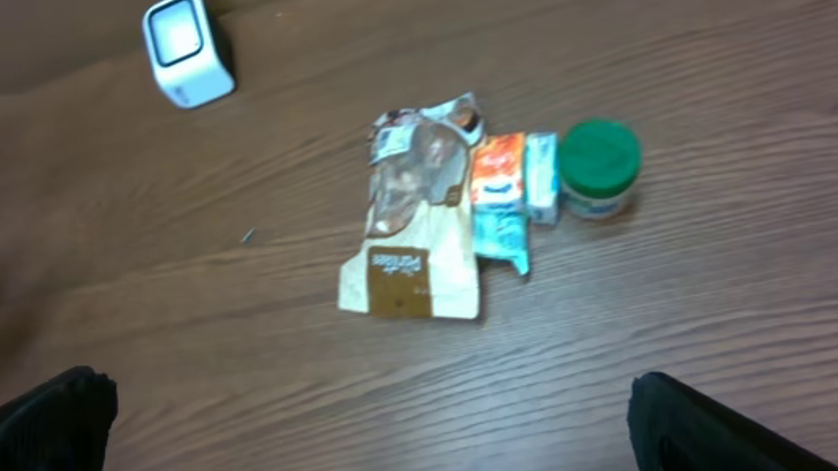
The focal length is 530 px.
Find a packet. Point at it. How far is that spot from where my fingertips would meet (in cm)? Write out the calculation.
Where the fingertips would meet: pixel (379, 397), depth ≈ 9.5 cm
Packet: pixel (408, 277), depth ≈ 49.5 cm
Forward = object depth - fingertip depth = 49.5 - 9.5 = 40.0 cm
Right of the fingertips ≈ 2.6 cm
Down from the fingertips ≈ 3.4 cm
Straight-line distance = √(forward² + right² + down²) = √(40.0² + 2.6² + 3.4²) = 40.2 cm
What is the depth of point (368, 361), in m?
0.523
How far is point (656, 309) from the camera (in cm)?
45.7
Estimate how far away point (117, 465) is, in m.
0.571
